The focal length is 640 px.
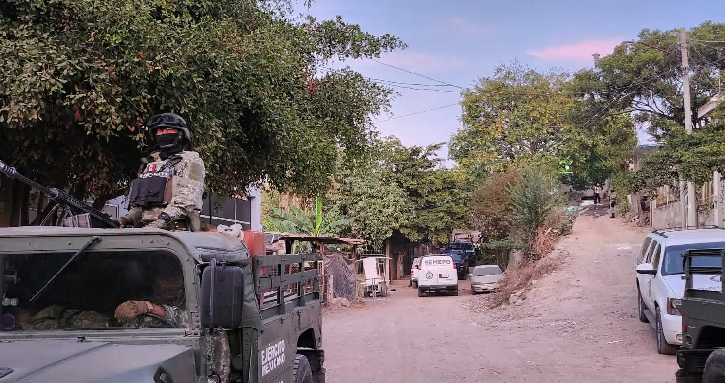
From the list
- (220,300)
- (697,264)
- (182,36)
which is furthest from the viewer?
(697,264)

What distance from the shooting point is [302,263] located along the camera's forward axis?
18.7 ft

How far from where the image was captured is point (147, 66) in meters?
7.47

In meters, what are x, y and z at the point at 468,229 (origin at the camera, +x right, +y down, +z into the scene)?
(6.53, 2.35, 39.41)

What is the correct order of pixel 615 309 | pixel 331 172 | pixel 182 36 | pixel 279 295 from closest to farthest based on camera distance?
pixel 279 295, pixel 182 36, pixel 331 172, pixel 615 309

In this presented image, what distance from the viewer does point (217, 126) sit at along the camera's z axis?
8.51 metres

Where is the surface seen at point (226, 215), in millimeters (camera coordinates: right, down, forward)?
(-4328, 773, 20234)

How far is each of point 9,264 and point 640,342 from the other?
1099cm

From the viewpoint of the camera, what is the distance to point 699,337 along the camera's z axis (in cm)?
559

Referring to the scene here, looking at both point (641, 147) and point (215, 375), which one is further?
point (641, 147)

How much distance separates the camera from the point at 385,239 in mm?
36656

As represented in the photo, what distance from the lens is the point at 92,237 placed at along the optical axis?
3469 mm

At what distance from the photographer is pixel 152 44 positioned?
750 centimetres

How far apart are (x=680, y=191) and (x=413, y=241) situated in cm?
1588

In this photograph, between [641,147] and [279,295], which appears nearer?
[279,295]

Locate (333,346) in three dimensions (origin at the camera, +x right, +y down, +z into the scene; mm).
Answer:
(-624, 3306, 13609)

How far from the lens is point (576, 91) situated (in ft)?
119

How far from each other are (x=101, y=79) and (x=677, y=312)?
28.2 ft

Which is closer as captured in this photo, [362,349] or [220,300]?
[220,300]

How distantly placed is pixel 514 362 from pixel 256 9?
7.33 metres

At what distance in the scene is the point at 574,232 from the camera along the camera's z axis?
95.6 ft

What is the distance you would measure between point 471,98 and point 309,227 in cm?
1859

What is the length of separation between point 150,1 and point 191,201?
4.82 metres
